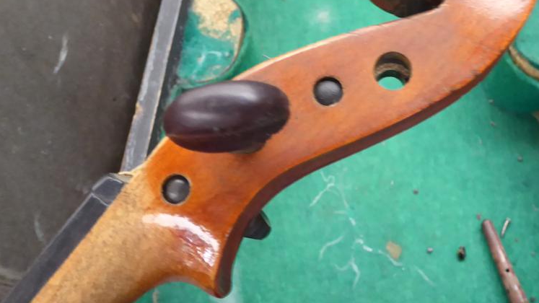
The ebony tuning peg at [226, 116] has a depth from the camera of 14.3 cm.
